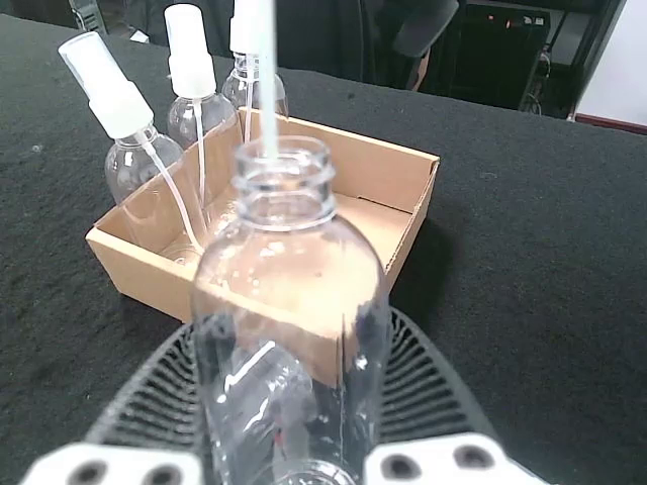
- Does the camera see the spot at (x=481, y=225) from a shorter distance than the spot at (x=507, y=392)?
= no
- Is the spot at (x=527, y=316) less than 240 millimetres away from where the picture was taken?
= no
- Depth difference? the spot at (x=592, y=275) vs. the spot at (x=582, y=449). Report lengths in mm. No need to be exact. Digits only.
= 77
- the depth at the spot at (x=447, y=184) (mm)? No need to be exact. Digits only.
= 395
- From the spot at (x=592, y=275), how far is the spot at (x=447, y=184) (mm)? No need to be exact. Digits only.
= 130
